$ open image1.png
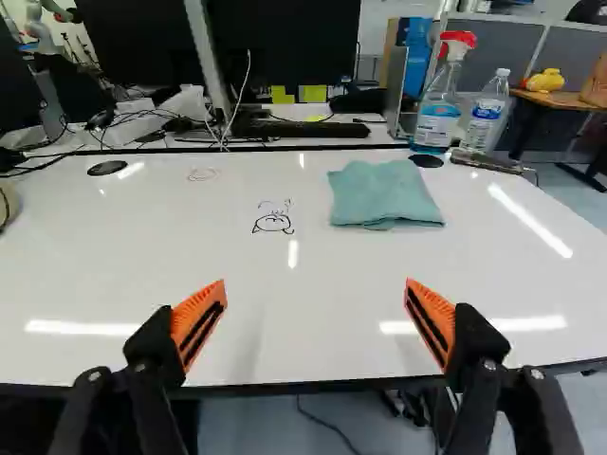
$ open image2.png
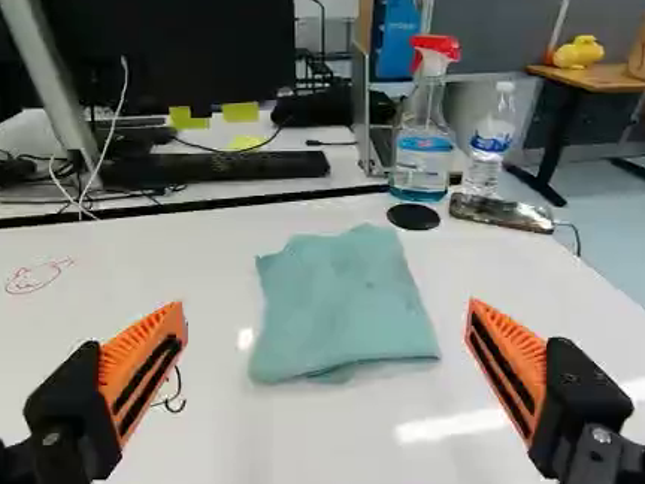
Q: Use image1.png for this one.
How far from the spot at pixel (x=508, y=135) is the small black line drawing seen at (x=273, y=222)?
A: Best guess: 2643 mm.
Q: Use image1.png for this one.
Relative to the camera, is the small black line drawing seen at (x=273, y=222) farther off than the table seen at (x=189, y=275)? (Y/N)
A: Y
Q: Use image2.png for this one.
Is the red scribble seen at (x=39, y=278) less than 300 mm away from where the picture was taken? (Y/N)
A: N
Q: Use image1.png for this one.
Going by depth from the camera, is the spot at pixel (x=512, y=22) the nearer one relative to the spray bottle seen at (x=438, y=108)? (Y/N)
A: N
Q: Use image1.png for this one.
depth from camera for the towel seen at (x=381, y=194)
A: About 418 mm.
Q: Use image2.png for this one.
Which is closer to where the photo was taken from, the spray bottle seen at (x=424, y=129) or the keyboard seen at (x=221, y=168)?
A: Looks like the spray bottle.
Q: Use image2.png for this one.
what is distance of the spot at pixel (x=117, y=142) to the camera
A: It's about 780 mm away.
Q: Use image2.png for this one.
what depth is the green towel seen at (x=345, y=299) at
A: About 409 mm.
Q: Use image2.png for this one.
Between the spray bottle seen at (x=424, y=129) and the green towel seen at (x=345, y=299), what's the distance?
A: approx 341 mm
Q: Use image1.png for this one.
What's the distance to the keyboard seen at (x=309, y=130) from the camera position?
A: That's 725 mm.
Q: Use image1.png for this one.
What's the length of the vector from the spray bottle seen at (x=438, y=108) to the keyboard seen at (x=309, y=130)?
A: About 364 mm, straight-line.
